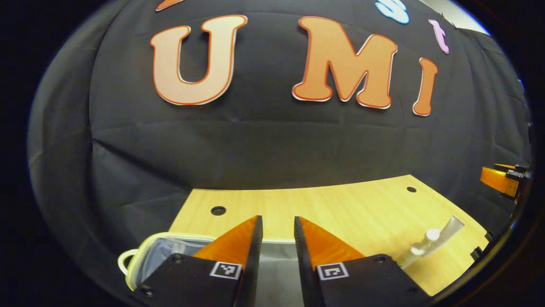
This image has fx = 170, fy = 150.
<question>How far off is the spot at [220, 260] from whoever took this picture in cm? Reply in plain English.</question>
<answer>It's roughly 7.7 centimetres from the lens.</answer>
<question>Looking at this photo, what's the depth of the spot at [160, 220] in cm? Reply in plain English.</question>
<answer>I'd say 30.4 centimetres.</answer>
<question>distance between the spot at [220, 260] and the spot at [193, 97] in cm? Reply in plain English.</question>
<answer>I get 23.1 centimetres.</answer>
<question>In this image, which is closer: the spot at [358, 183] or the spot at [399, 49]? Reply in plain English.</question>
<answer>Should be the spot at [399, 49].</answer>
